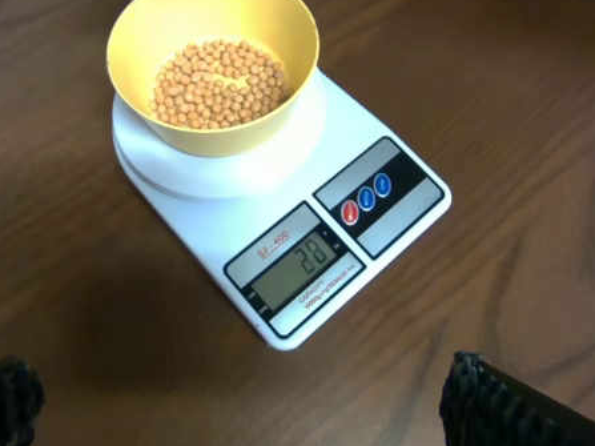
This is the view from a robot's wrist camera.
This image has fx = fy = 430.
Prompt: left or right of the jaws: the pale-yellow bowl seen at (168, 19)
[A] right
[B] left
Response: B

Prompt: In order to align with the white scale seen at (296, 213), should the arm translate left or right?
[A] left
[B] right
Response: B

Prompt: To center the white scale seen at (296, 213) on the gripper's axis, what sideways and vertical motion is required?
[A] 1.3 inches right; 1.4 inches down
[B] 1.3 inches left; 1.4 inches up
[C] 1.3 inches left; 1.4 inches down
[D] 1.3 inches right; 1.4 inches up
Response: A

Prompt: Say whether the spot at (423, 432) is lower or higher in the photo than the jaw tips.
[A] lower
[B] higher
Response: A

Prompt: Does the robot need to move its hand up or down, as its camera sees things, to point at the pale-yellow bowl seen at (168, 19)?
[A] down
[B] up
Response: B

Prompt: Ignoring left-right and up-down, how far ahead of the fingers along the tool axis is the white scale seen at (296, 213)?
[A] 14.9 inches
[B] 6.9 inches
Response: B

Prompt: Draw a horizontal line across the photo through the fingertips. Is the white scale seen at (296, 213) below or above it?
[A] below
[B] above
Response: B

